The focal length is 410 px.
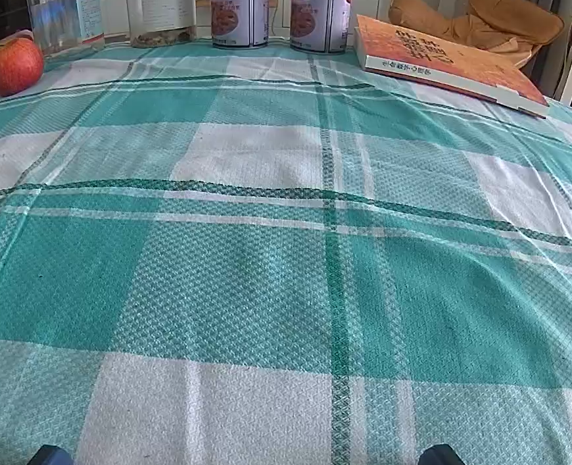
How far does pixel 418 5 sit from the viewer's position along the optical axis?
66.93 inches

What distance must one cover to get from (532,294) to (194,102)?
248 millimetres

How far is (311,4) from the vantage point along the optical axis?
1.265 feet

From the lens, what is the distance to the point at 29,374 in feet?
0.365

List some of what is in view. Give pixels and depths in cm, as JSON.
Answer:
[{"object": "orange book", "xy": [442, 59], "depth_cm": 37.9}]

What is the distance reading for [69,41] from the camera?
415 millimetres

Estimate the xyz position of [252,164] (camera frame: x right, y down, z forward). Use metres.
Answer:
(-0.017, -0.037, 0.216)

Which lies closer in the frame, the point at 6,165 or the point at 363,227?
the point at 363,227

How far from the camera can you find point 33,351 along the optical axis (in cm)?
11.9

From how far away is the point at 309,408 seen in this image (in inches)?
4.47

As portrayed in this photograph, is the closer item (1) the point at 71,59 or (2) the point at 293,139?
(2) the point at 293,139

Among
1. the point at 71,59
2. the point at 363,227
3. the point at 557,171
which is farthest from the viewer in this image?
the point at 71,59

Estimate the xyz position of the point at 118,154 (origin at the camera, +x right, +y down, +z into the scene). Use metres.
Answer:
(-0.096, -0.050, 0.223)

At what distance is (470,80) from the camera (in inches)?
14.03

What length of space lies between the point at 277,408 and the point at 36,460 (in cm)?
7.1

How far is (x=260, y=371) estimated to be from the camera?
4.79 inches

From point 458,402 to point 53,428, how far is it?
0.132m

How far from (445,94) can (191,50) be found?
10.37 inches
